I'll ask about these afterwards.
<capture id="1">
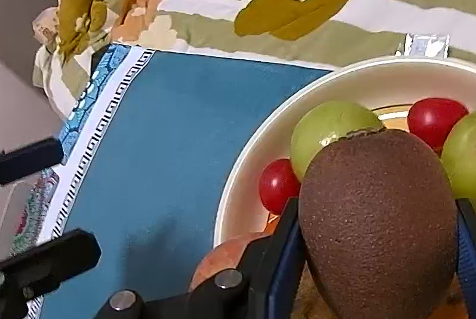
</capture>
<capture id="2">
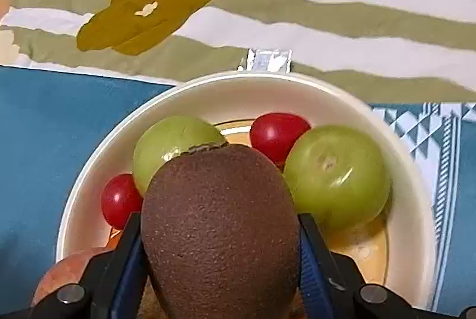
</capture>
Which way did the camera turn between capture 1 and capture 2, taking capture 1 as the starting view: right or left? right
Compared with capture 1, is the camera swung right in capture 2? yes
